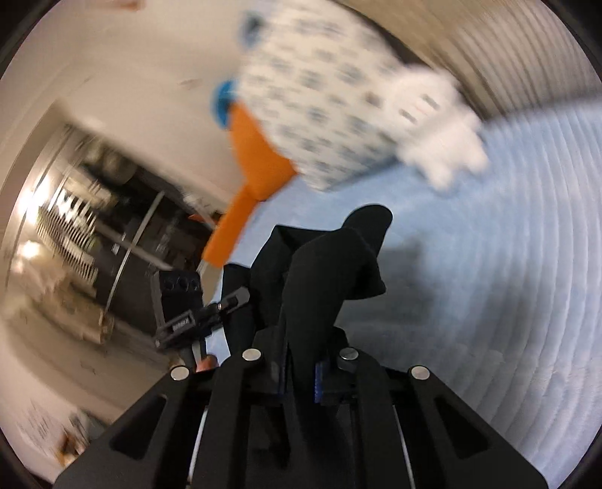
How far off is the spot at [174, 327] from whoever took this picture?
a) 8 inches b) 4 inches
a)
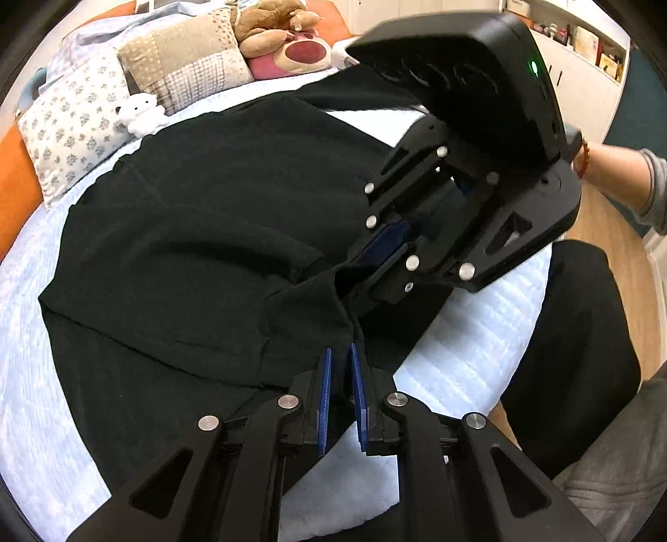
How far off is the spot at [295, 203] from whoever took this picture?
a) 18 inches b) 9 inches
b)
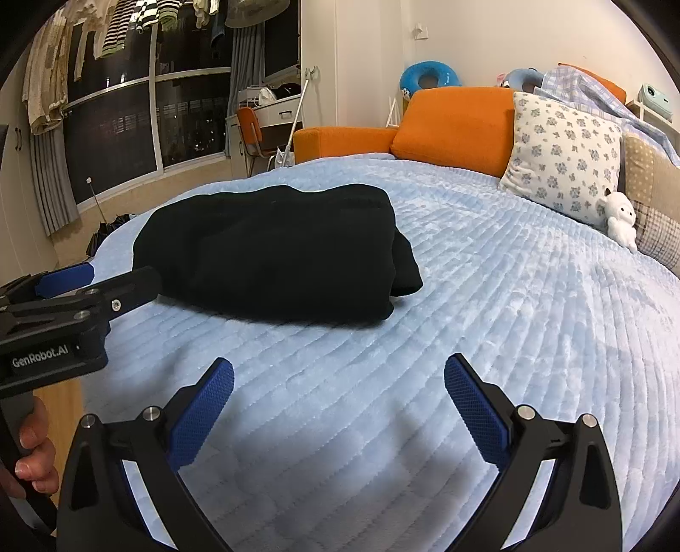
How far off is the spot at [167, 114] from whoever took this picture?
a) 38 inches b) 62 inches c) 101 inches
b)
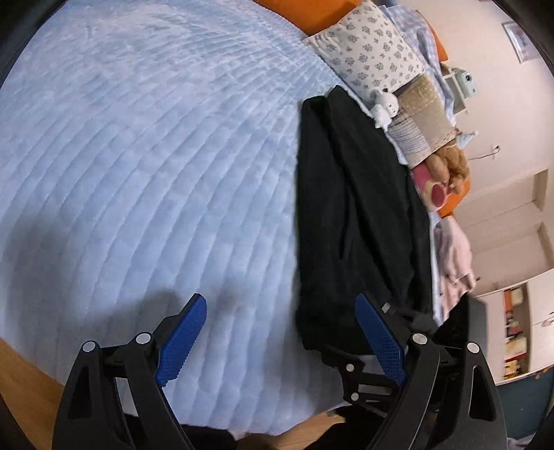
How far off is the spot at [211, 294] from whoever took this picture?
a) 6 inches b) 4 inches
a)
